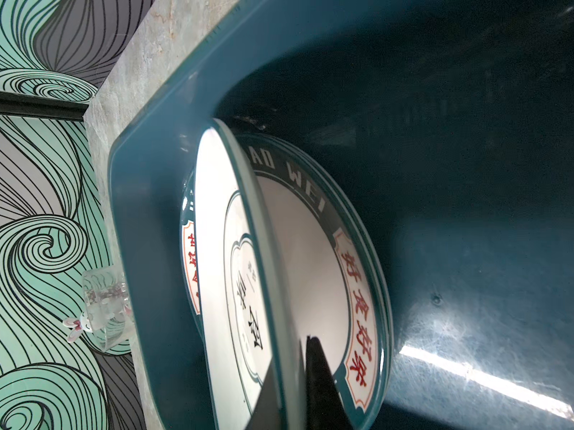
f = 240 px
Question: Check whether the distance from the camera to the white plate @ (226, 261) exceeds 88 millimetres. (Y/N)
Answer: Y

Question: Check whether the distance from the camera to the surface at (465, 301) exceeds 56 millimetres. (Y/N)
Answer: Y

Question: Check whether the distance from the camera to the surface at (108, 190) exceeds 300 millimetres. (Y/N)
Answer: N

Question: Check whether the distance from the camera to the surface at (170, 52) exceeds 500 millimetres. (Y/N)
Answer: N

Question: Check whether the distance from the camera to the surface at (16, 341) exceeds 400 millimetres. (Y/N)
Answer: Y

